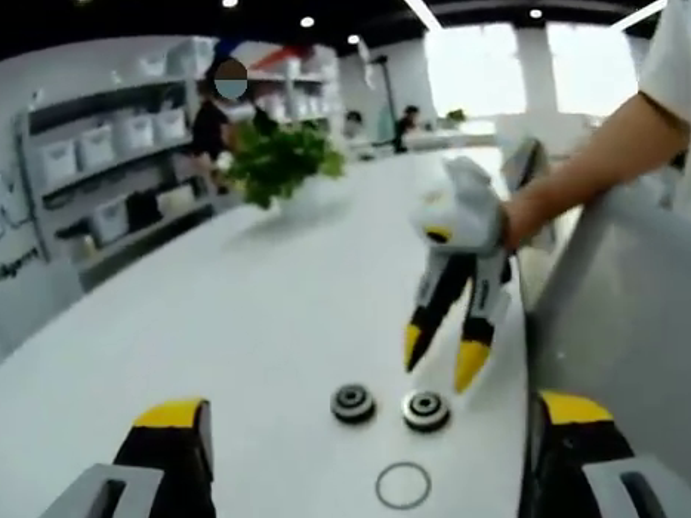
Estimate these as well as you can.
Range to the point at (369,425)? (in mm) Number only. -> 268
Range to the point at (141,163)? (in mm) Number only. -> 2281
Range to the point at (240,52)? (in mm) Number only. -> 3093
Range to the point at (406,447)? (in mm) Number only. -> 236
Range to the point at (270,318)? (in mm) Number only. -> 478
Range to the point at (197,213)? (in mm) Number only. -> 2767
